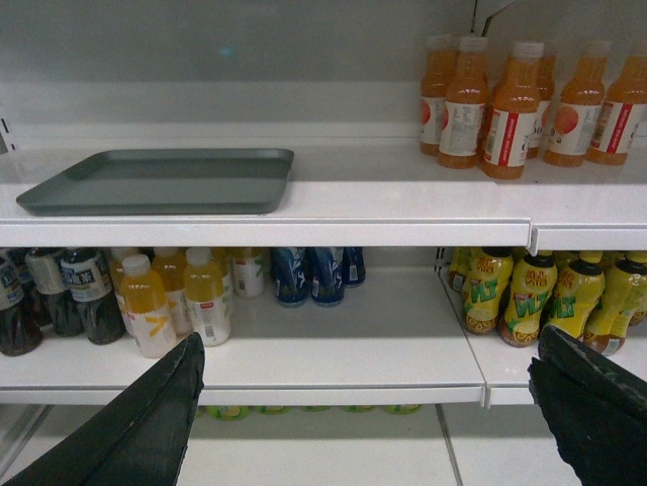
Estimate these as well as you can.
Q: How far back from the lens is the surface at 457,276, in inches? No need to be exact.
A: Estimated at 34 inches.
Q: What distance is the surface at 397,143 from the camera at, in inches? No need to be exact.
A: Its depth is about 32 inches.
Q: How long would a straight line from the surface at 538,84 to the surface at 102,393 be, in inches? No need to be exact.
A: Looks like 34 inches.
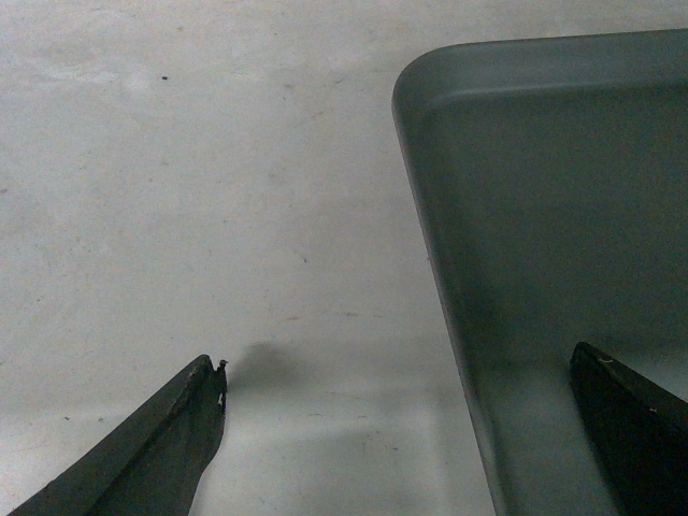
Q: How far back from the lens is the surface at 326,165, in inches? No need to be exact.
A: Estimated at 6 inches.
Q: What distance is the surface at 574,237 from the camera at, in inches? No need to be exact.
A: Its depth is about 5 inches.
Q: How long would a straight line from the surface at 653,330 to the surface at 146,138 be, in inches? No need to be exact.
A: Looks like 7 inches.
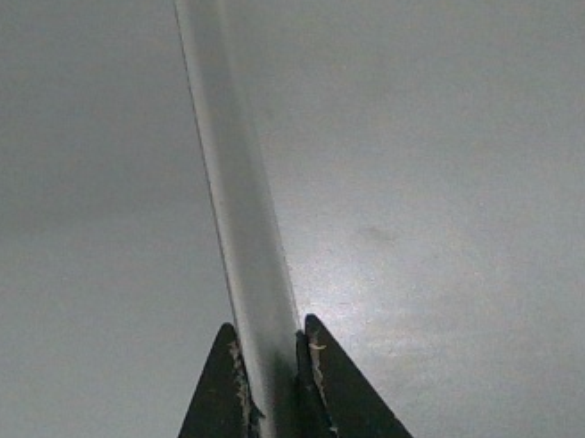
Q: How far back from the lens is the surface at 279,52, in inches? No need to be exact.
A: Estimated at 5 inches.
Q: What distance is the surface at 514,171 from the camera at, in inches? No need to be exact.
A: Its depth is about 5 inches.
